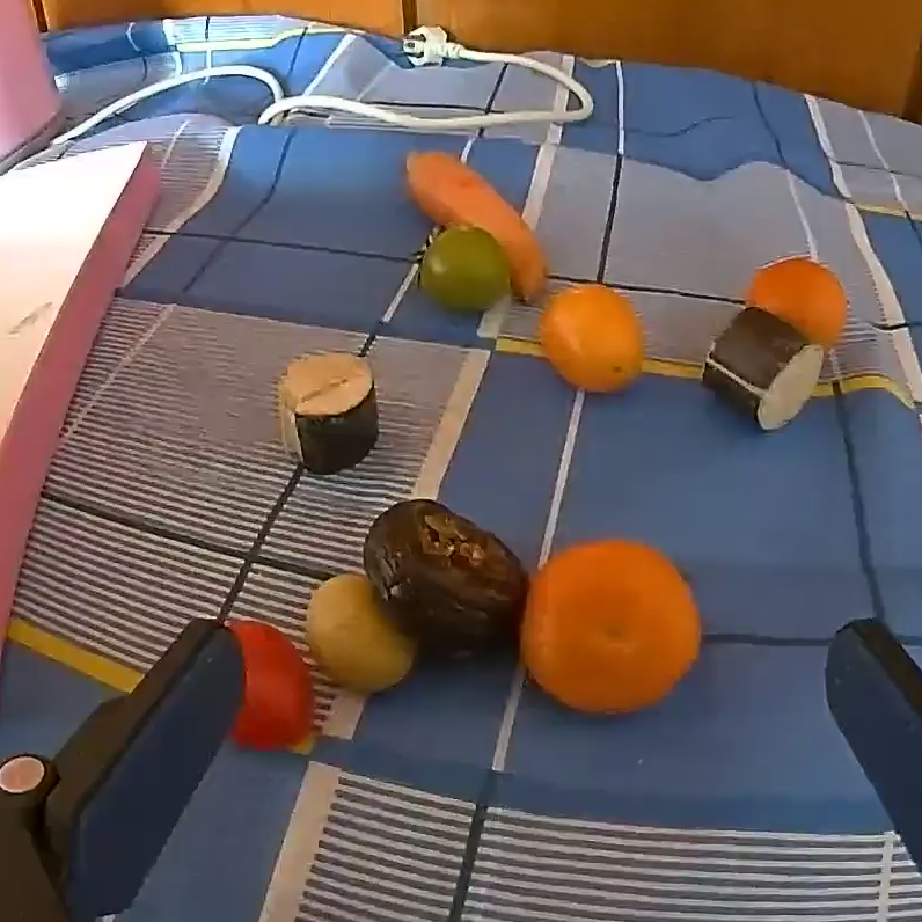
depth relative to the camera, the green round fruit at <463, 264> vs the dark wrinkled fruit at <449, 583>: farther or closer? farther
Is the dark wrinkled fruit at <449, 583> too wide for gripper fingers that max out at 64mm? nope
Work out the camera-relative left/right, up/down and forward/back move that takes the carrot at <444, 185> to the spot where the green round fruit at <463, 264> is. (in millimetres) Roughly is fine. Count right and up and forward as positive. [14, -45, -42]
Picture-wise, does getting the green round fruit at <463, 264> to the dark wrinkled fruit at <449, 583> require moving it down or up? down
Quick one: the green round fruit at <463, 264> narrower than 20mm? nope
